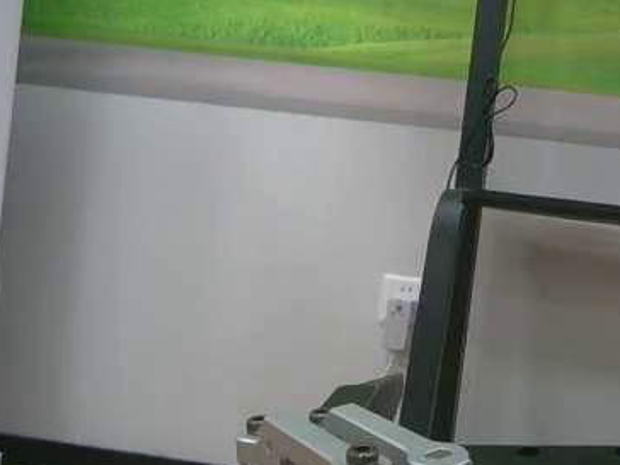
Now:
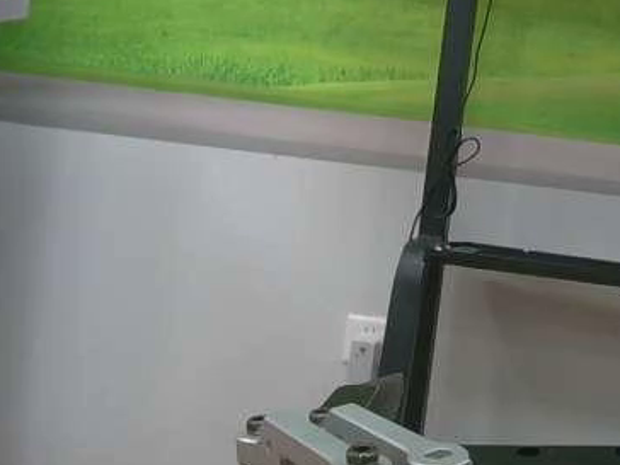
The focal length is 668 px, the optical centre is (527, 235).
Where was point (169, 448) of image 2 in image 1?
[207, 409]
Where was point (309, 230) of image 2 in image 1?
[345, 190]
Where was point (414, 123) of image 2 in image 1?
[450, 82]
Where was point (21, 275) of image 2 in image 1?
[66, 236]
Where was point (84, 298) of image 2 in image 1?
[126, 259]
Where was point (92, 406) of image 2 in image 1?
[133, 366]
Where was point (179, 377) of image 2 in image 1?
[217, 337]
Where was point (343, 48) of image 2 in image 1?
[379, 9]
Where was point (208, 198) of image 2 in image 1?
[246, 159]
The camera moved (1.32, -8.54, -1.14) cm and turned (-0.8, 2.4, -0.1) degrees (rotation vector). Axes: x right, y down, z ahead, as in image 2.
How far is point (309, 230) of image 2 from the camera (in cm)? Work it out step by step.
In image 1: (345, 190)
Lens distortion: small
Corrected for the turn = (345, 190) rotated by (0.8, -2.4, 0.1) degrees = (314, 180)
Parallax in y = 180 - 230 = -50 px
Pixels from centre = 180 - 235 = -55 px
Depth = (focal length · move down - pixels from centre · move ahead) / parallax = (668 · (-8.54) - (-55) · (-1.14)) / (-50) = (-5704.72 - 62.7) / (-50) = -5767.42 / (-50) = 115.3 cm
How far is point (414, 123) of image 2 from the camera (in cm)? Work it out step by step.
In image 1: (450, 82)
Lens distortion: small
Corrected for the turn = (450, 82) rotated by (0.8, -2.4, 0.1) degrees = (421, 71)
Parallax in y = 71 - 123 = -52 px
Pixels from centre = 71 - 235 = -164 px
Depth = (focal length · move down - pixels from centre · move ahead) / parallax = (668 · (-8.54) - (-164) · (-1.14)) / (-52) = (-5704.72 - 186.96) / (-52) = -5891.68 / (-52) = 113.3 cm
